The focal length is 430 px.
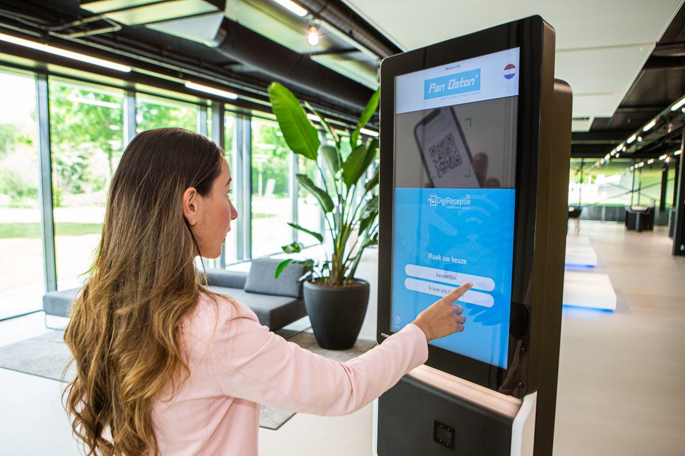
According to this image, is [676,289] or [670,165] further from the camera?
[670,165]

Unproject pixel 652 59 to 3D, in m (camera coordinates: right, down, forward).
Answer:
(4.66, -2.53, 6.42)

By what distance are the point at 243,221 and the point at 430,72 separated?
7.63 meters

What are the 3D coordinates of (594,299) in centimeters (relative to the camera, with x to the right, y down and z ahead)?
(329, 93, 558)

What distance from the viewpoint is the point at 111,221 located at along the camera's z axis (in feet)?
3.11

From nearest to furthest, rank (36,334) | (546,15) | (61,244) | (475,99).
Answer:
(475,99), (546,15), (36,334), (61,244)

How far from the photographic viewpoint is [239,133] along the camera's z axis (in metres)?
8.52

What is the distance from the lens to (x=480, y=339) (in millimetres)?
1276

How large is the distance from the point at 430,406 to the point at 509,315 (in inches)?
18.1

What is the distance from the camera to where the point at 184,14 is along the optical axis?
355 centimetres

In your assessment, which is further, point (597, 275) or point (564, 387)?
point (597, 275)

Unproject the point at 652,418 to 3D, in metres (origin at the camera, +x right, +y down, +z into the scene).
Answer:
(2.12, 1.31, 2.93)

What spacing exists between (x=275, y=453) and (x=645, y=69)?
7322 millimetres

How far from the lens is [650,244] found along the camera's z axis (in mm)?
12195

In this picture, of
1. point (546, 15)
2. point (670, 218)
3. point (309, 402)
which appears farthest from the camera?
point (670, 218)

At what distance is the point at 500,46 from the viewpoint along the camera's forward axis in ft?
3.81

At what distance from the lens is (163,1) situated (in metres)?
3.24

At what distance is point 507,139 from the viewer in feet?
3.83

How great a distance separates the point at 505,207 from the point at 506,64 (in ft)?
1.28

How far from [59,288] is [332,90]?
187 inches

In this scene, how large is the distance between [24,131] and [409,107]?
543 cm

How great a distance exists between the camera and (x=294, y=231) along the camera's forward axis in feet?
36.7

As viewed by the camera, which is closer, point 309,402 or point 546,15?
point 309,402
